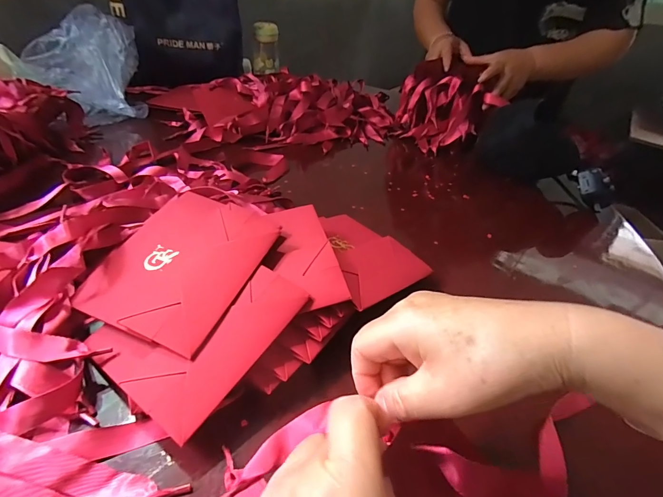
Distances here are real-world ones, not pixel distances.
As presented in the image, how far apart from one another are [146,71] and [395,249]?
89.6cm

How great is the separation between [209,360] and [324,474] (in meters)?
0.147

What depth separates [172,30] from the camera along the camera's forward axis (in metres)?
0.905

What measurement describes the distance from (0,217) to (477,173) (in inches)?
28.75

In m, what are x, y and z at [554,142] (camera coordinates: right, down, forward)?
(0.395, -0.187, 0.642)

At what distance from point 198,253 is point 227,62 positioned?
0.823 meters

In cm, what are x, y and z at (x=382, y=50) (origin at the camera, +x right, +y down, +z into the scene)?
(32.7, -127.8, 234.2)

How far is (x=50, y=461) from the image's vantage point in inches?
9.16

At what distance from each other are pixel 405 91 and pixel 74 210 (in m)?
0.664

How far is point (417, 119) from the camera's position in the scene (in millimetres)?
808

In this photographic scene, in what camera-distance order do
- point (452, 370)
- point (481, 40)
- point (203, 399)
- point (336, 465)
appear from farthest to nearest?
point (481, 40), point (203, 399), point (452, 370), point (336, 465)

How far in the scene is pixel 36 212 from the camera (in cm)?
47.0

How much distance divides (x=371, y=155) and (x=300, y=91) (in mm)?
197

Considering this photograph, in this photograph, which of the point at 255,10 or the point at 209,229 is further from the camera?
the point at 255,10

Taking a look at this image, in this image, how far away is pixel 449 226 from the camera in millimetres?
529

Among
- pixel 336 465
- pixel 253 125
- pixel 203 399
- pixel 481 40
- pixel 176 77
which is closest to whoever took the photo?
pixel 336 465

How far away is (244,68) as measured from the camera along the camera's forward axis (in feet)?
3.488

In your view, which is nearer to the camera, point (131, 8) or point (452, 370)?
point (452, 370)

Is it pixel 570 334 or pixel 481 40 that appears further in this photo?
pixel 481 40

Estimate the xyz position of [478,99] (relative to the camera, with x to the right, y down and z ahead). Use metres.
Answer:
(0.297, -0.300, 0.731)

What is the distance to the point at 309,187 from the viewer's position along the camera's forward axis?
58.5 centimetres

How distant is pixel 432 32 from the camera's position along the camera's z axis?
103.7 cm

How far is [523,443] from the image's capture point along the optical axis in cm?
29.4
